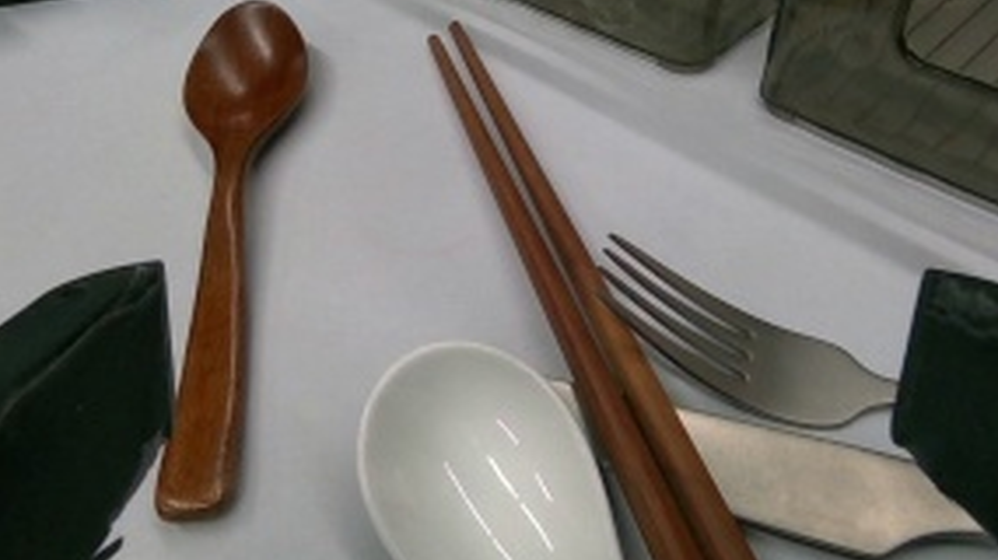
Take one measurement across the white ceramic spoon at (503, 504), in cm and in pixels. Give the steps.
True size: about 4.1 cm
Opposite edges: (382, 538), (602, 478)
Size in pixels = sqrt((602 - 382)^2 + (538 - 478)^2) = 228 px
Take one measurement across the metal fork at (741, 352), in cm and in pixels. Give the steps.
True size: about 5.9 cm
Opposite edges: (609, 285), (859, 412)
Size in pixels = sqrt((859 - 609)^2 + (412 - 285)^2) = 280 px
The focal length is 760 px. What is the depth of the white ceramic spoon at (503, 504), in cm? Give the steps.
Distance = focal length * true size / size in pixels = 760 * 4.1 / 228 = 13.7 cm
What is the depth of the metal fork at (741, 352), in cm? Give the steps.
Distance = focal length * true size / size in pixels = 760 * 5.9 / 280 = 16.0 cm
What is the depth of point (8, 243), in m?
0.23
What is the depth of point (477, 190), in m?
0.22
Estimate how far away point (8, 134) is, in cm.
26.5
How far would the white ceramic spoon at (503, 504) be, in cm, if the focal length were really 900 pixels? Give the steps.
Distance = focal length * true size / size in pixels = 900 * 4.1 / 228 = 16.2 cm
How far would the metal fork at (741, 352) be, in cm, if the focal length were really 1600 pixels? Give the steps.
Distance = focal length * true size / size in pixels = 1600 * 5.9 / 280 = 33.7 cm
